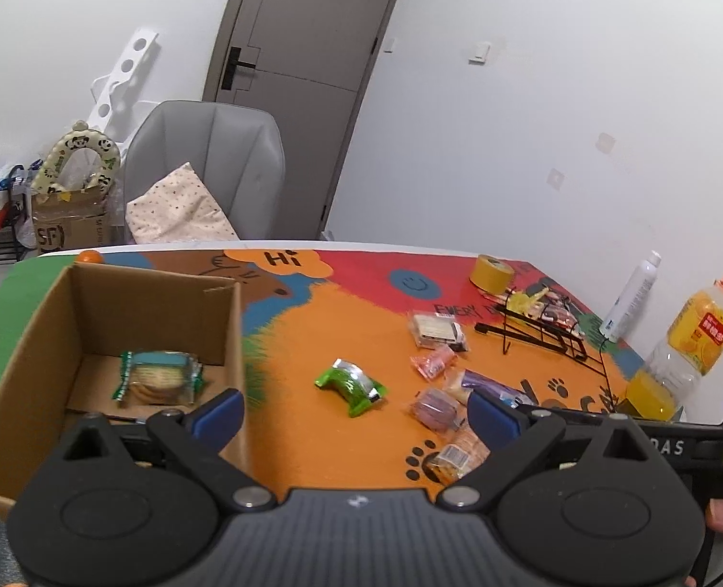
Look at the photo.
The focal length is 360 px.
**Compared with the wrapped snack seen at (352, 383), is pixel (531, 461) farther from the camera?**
no

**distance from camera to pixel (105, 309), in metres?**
approx. 0.251 metres

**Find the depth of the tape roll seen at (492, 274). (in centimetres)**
approx. 65.5 centimetres

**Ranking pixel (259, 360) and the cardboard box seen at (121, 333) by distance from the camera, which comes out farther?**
pixel (259, 360)

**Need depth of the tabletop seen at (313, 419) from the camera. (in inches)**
approx. 12.3 inches

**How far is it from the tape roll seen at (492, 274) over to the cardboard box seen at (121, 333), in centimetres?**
approx. 61.1 centimetres

